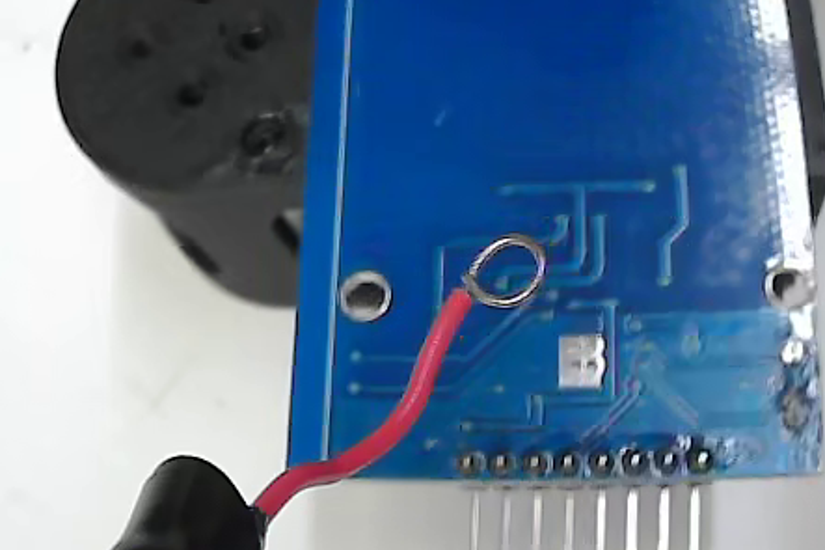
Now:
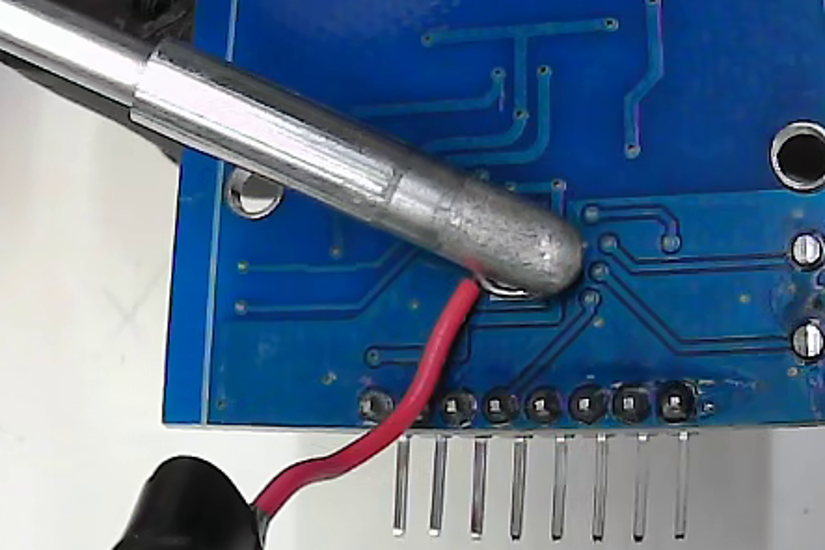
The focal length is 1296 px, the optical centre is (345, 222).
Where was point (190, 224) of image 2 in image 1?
[308, 324]
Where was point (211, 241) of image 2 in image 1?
[327, 338]
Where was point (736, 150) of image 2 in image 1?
[741, 280]
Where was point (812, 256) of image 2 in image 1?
[796, 356]
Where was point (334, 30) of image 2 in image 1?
[428, 177]
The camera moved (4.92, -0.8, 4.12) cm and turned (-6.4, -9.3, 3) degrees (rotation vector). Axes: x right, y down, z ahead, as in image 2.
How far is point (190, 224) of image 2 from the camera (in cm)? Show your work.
Same point in image 1: (308, 324)
Lens distortion: small
Corrected for the turn = (308, 324) rotated by (6.4, 9.3, -3) degrees = (521, 175)
Parallax in x = 521 - 190 = 331 px
Pixels from centre = 521 - 345 = 176 px
Depth = (focal length × move right - pixels from centre × move ahead) / parallax = (1296 × 4.92 - 176 × 4.12) / 331 = (6376.32 - 725.12) / 331 = 5651.2 / 331 = 17.1 cm
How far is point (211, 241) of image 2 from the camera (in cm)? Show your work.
Same point in image 1: (327, 338)
Lens distortion: small
Corrected for the turn = (327, 338) rotated by (6.4, 9.3, -3) degrees = (541, 188)
Parallax in x = 541 - 211 = 330 px
Pixels from centre = 541 - 345 = 196 px
Depth = (focal length × move right - pixels from centre × move ahead) / parallax = (1296 × 4.92 - 196 × 4.12) / 330 = (6376.32 - 807.52) / 330 = 5568.8 / 330 = 16.9 cm
